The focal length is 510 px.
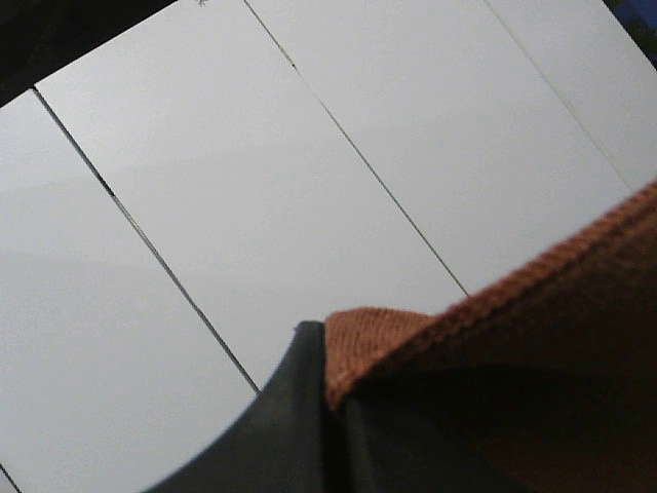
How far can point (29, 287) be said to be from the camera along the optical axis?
79.9cm

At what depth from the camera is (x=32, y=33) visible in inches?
83.96

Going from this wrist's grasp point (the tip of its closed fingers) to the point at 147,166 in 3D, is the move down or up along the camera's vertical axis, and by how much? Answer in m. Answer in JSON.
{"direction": "up", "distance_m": 0.127}

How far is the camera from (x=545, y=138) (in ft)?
3.337

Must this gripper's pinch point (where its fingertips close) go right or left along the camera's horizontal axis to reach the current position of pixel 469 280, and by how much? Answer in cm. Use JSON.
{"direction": "right", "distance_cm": 27.4}

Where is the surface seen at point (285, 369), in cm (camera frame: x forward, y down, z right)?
(9.3, 2.6, -0.7)

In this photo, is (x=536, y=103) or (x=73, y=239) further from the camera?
(x=536, y=103)

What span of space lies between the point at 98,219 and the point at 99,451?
36.9 centimetres

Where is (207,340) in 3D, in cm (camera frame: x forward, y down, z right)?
(85.8, 19.6, -20.0)

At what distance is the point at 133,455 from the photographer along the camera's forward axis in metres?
0.824

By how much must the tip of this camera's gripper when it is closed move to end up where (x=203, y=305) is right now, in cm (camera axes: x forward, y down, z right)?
(74.6, 10.7, -20.9)

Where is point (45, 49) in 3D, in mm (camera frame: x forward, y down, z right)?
(2148, -732, -1179)

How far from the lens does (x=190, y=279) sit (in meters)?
0.862

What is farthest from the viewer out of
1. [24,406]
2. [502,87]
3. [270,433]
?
[502,87]

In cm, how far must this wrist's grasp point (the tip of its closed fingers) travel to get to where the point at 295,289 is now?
79.1

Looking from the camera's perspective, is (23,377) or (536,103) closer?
(23,377)

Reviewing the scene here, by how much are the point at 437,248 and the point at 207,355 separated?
46.1 centimetres

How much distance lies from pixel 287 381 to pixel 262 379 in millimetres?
830

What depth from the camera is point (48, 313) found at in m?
0.802

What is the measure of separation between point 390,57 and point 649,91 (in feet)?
1.886

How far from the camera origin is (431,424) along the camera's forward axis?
7.6cm

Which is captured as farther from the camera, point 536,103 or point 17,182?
point 536,103

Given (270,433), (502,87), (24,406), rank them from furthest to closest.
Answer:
(502,87) > (24,406) > (270,433)

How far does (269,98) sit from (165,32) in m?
0.202

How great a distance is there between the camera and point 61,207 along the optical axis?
816 mm

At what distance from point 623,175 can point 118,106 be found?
0.978 m

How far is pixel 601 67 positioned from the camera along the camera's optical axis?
1.057m
